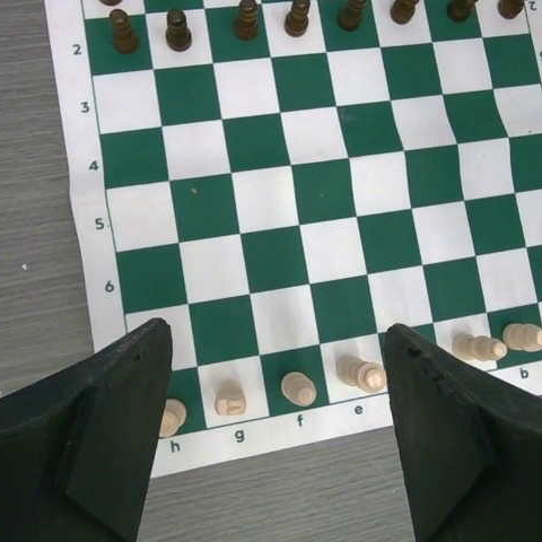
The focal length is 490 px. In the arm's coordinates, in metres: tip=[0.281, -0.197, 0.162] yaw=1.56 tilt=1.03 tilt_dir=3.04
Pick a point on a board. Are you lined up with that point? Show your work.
Board: at (329, 189)
Spot straight below the gripper: (243, 340)
Gap right in the picture ≈ 0.052 m
Gap up in the picture ≈ 0.094 m
Picture right, in the arm's axes = (cos(yaw), sin(yaw)) = (cos(1.56), sin(1.56)) = (0.011, 1.000)
Picture up, in the arm's axes = (-sin(yaw), cos(yaw)) = (-1.000, 0.011)
Move = gap right × picture right + gap up × picture up = 0.052 × (0.011, 1.000) + 0.094 × (-1.000, 0.011) = (-0.093, 0.053) m
Target = tip + move = (0.281, -0.197) + (-0.093, 0.053) = (0.188, -0.144) m
Length of the move = √((-0.093)² + 0.053²) = 0.107 m
Lined up (within 0.02 m)? 0.107 ≥ 0.02, so no
